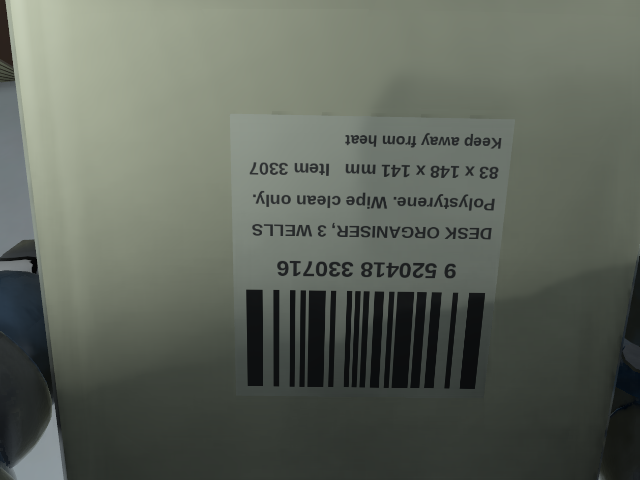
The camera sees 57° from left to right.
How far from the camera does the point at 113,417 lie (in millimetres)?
86

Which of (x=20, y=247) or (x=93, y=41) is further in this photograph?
(x=20, y=247)

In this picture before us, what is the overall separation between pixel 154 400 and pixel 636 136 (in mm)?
75

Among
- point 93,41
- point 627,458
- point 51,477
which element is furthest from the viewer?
point 51,477

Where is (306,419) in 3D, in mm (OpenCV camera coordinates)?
(-2, 26, 87)

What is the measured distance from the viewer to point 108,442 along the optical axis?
88 millimetres

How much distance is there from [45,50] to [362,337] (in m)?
0.055

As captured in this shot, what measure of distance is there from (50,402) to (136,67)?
0.170 feet

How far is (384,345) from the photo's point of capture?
0.273ft

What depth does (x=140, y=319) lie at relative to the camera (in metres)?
0.082

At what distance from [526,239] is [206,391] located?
0.163 feet

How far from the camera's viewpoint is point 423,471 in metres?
0.090

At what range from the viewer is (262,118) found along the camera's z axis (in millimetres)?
74

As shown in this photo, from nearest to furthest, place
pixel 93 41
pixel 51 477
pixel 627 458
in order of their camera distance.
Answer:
pixel 93 41 < pixel 627 458 < pixel 51 477

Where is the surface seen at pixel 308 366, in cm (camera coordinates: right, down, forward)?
(-0.2, 1.8, 8.4)

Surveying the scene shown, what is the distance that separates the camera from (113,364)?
8.4cm

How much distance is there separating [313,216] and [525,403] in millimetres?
42

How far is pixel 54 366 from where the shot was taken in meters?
0.083

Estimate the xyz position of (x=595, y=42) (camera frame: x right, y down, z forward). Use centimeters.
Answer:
(3.4, -2.4, 7.2)

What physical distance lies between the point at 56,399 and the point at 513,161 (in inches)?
2.84

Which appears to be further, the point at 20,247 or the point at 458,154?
the point at 20,247

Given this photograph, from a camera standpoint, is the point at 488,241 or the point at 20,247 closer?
the point at 488,241

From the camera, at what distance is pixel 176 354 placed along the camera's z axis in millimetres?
84
